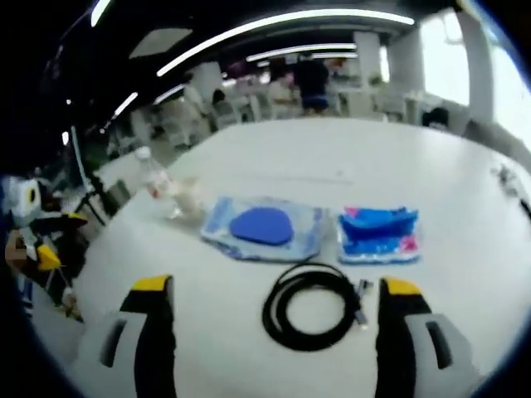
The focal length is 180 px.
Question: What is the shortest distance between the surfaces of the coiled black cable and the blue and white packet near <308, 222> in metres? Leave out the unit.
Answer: 0.017

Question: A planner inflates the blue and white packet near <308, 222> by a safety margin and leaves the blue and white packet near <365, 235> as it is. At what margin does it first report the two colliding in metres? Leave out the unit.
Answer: 0.019

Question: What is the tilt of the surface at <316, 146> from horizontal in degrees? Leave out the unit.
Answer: 0

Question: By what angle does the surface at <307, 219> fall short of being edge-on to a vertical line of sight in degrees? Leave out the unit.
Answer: 84

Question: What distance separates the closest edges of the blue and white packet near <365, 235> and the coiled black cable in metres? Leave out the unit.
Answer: 0.011

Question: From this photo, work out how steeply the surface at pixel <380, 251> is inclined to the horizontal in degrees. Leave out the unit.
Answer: 7

